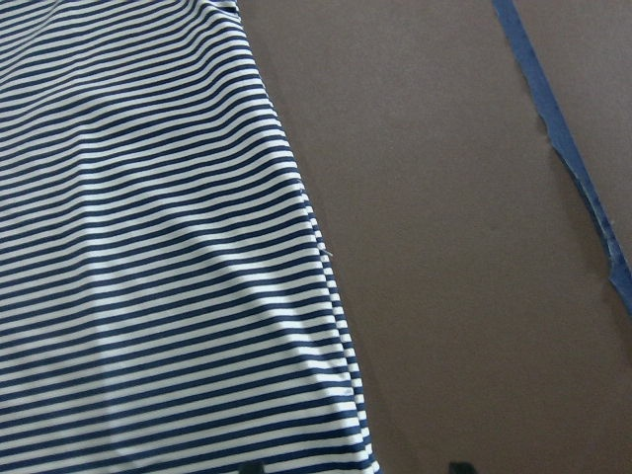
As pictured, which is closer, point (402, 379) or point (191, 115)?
point (402, 379)

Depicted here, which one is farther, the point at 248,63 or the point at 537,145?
the point at 248,63

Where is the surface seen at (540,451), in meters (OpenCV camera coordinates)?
(0.090, 0.087, 0.183)

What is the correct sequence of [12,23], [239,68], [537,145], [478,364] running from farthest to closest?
[12,23]
[239,68]
[537,145]
[478,364]

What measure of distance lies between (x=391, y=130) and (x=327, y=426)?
14.2cm

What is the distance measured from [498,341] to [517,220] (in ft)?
0.182

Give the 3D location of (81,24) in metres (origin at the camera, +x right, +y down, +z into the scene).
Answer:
(-0.143, -0.129, 0.277)

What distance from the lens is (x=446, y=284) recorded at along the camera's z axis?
0.206 meters

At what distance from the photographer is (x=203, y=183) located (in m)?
0.237

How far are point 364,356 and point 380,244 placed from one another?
0.171 ft

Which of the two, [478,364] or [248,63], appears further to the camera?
[248,63]

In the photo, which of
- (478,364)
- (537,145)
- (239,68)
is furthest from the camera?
(239,68)

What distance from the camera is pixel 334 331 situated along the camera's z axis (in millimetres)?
201

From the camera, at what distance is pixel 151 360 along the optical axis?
21.4 cm

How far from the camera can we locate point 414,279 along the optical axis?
0.686 feet

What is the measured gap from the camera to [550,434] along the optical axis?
184 millimetres

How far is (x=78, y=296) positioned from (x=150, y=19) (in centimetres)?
16.7

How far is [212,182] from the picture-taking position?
23.7cm

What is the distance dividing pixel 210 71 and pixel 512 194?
0.170 metres

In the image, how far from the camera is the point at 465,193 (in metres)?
0.216

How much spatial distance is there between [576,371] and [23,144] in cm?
30.3

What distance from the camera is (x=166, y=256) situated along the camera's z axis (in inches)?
9.00

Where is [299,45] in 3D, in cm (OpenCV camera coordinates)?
(-1.0, -10.5, 25.3)
